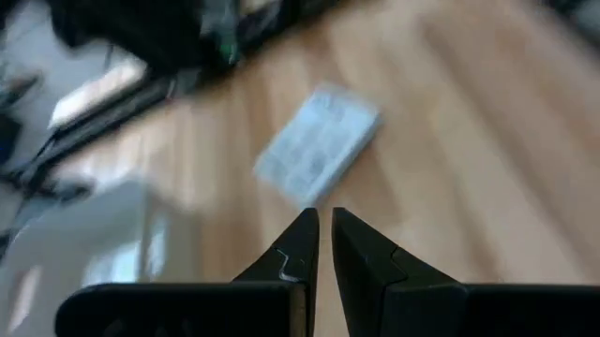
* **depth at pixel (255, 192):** 33cm
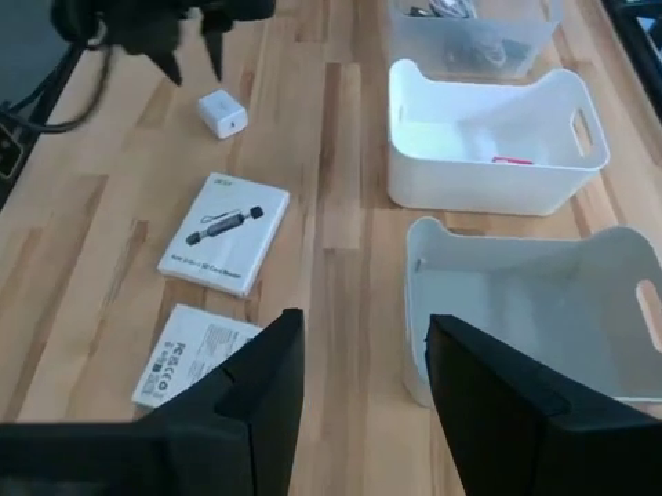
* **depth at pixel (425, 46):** 54cm
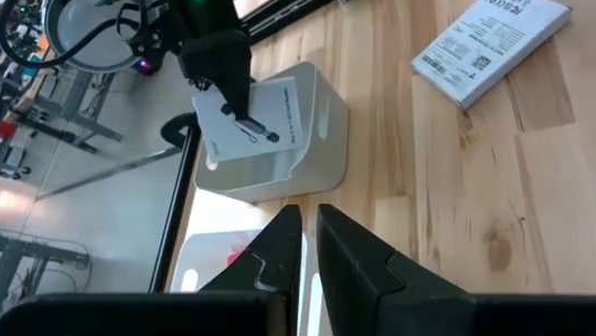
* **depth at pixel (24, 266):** 283cm
